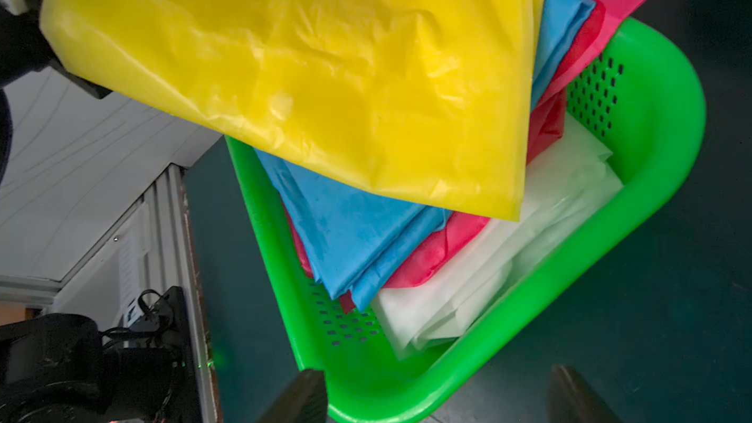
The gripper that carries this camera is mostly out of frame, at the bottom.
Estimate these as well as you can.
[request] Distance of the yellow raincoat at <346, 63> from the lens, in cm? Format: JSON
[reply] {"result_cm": 19.1}
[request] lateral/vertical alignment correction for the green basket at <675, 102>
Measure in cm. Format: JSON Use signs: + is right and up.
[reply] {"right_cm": 12.4, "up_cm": 4.6}
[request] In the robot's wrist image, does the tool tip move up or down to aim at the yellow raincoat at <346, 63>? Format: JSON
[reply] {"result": "up"}
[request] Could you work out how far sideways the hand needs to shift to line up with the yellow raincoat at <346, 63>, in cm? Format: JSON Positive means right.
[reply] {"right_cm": -4.6}
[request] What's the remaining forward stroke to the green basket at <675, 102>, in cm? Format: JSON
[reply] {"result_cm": 12.0}
